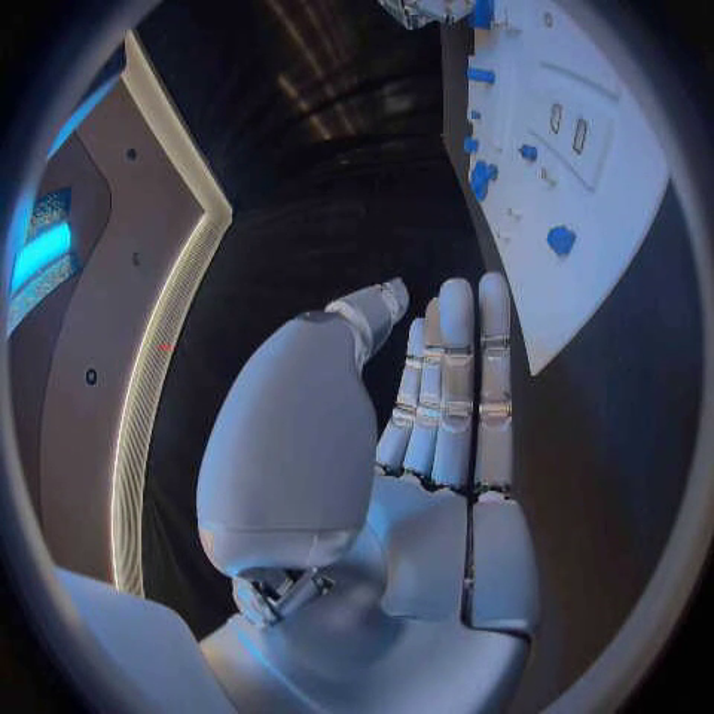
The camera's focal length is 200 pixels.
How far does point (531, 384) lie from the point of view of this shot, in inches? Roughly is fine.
8
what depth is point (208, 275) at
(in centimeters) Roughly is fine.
124
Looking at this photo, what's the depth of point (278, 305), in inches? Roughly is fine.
37
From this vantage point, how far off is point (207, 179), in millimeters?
1227
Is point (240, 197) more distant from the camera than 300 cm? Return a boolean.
False
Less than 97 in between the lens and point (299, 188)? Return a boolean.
True
